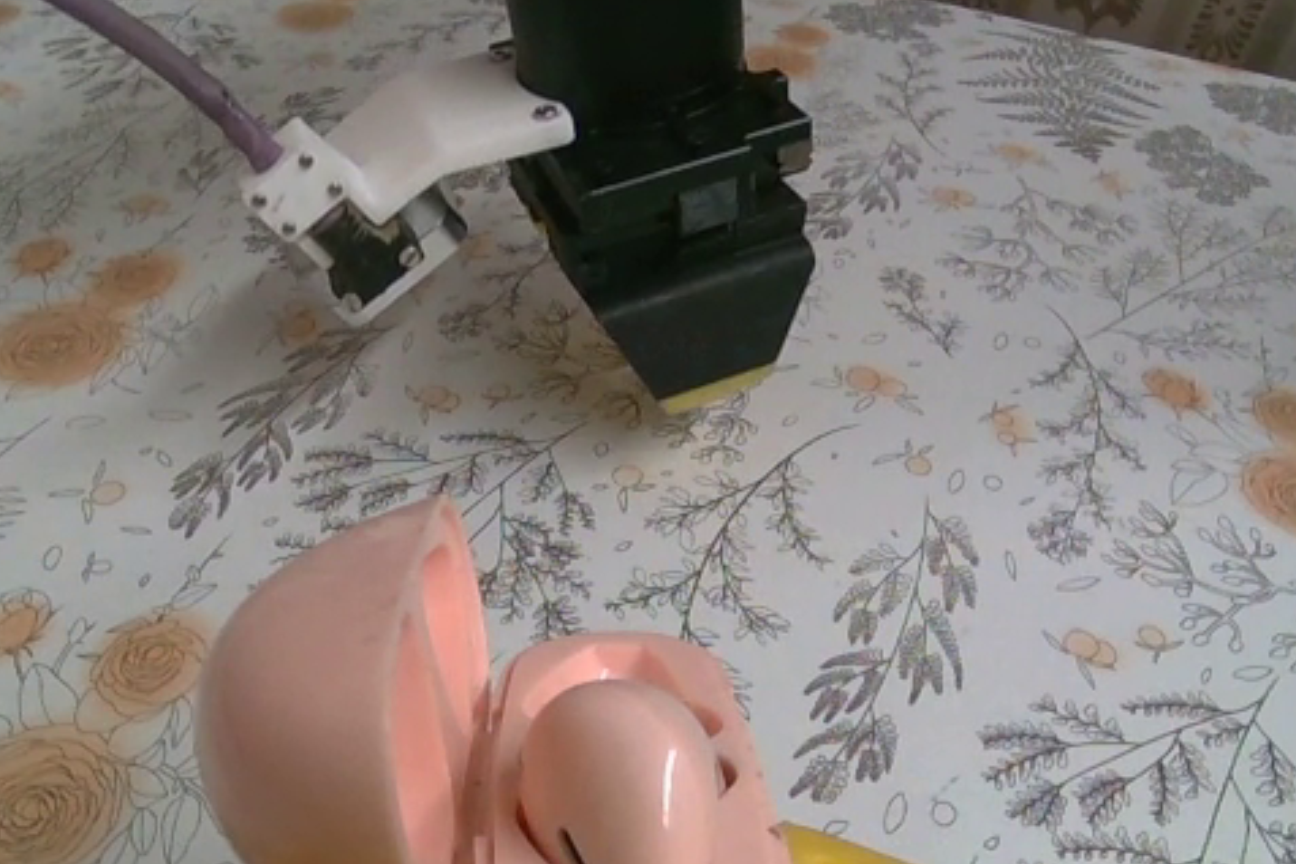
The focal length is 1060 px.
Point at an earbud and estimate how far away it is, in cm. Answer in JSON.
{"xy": [618, 764], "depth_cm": 6.3}
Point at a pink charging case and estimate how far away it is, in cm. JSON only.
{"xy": [360, 737], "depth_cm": 5.7}
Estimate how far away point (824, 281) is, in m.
0.393
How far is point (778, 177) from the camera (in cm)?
26.0
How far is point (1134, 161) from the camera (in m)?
0.476
